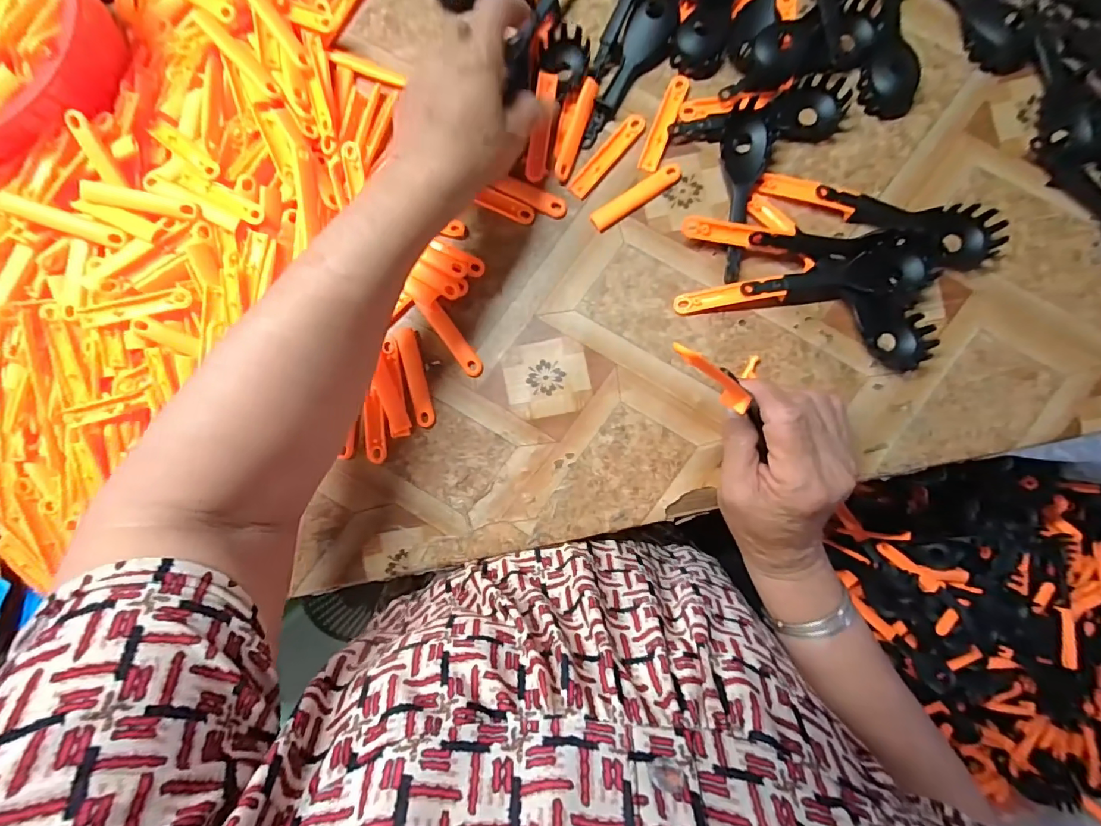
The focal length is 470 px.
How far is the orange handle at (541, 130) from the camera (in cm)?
35.0
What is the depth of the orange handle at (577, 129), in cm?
35.3
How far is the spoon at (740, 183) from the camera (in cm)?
34.0
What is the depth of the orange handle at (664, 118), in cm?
35.3
